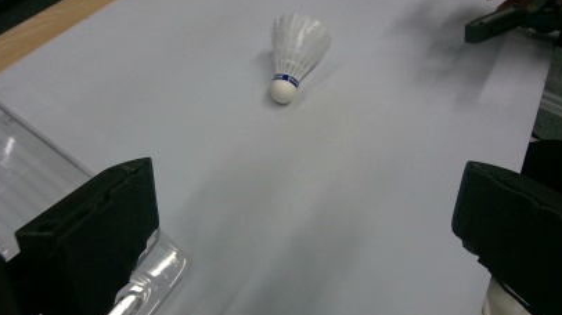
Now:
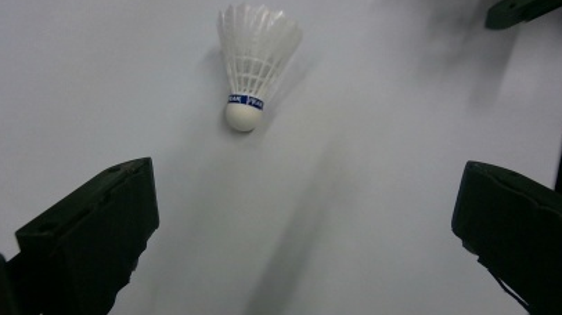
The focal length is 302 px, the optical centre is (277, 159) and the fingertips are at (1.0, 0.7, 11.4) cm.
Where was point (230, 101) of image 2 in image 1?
[275, 78]
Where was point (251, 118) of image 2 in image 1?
[289, 93]
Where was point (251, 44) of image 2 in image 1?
[295, 40]
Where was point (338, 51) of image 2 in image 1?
[357, 61]
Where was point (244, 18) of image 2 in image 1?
[292, 22]
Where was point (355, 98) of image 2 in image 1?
[368, 92]
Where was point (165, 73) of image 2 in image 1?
[226, 64]
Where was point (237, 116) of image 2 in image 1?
[279, 90]
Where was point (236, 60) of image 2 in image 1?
[282, 50]
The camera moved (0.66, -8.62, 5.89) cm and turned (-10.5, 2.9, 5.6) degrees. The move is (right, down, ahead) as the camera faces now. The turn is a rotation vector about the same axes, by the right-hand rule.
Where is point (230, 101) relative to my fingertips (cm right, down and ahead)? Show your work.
Match in image 1: (275, 78)
Lens distortion: small
With the camera's turn undone = (275, 78) rotated by (10.5, -2.9, -5.6) degrees = (248, 16)
Disparity in y = 16 - 101 = -85 px
Pixels from centre = 16 - 159 = -143 px
Depth = (focal length · move down - pixels from centre · move ahead) / disparity = (302 · (-8.62) - (-143) · 5.89) / (-85) = (-2603.24 - (-842.27)) / (-85) = -1760.97 / (-85) = 20.7 cm
Right of the camera = (x - centre x) · depth / focal length = (230 - 277) · 20.7 / 302 = -3.2 cm
Down from the camera = (y - centre y) · depth / focal length = (101 - 159) · 20.7 / 302 = -4.0 cm
From the fingertips = (right, down, depth) - fingertips = (-3.2, -4.0, 20.7) - (1.0, 0.7, 11.4) = (-4.2, -4.7, 9.3) cm
Is that point where the fingertips would close? no
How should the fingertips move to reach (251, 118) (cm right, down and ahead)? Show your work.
Match in image 1: (289, 93)
Lens distortion: small
With the camera's turn undone = (289, 93) rotated by (10.5, -2.9, -5.6) degrees = (264, 32)
Disparity in y = 32 - 118 = -86 px
Pixels from centre = 32 - 159 = -127 px
Depth = (focal length · move down - pixels from centre · move ahead) / disparity = (302 · (-8.62) - (-127) · 5.89) / (-86) = (-2603.24 - (-748.03)) / (-86) = -1855.21 / (-86) = 21.6 cm
Right of the camera = (x - centre x) · depth / focal length = (251 - 277) · 21.6 / 302 = -1.9 cm
Down from the camera = (y - centre y) · depth / focal length = (118 - 159) · 21.6 / 302 = -2.9 cm
From the fingertips = (right, down, depth) - fingertips = (-1.9, -2.9, 21.6) - (1.0, 0.7, 11.4) = (-2.9, -3.6, 10.2) cm
Is that point where the fingertips would close? no
